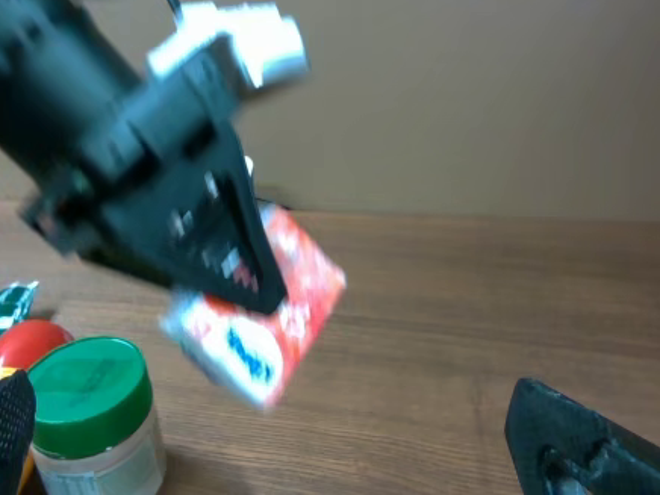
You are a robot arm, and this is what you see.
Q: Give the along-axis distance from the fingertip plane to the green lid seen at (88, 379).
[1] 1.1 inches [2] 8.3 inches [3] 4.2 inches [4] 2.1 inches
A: [3]
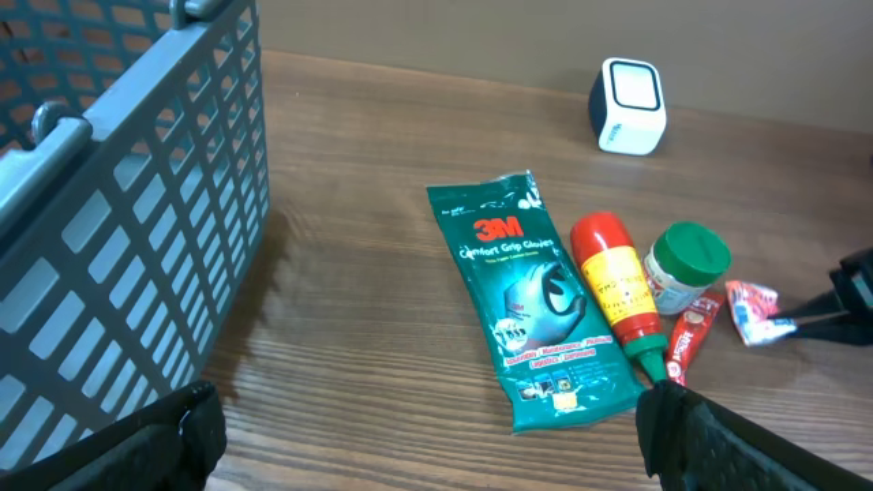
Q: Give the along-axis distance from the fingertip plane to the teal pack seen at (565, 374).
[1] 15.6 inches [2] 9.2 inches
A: [2]
